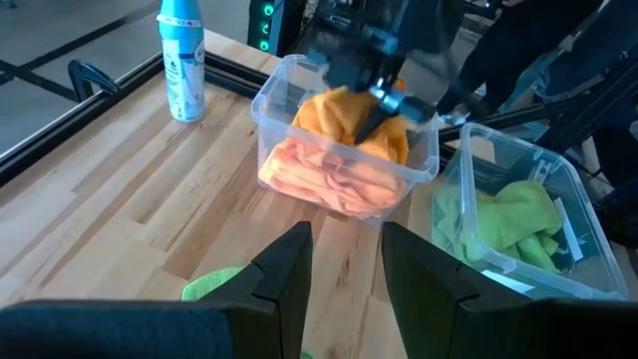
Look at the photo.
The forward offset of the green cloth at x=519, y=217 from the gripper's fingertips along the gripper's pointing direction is 11.6 inches.
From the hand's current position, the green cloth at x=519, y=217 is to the right.
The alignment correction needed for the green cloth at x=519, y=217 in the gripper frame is 10.1 inches to the right and 5.4 inches down.
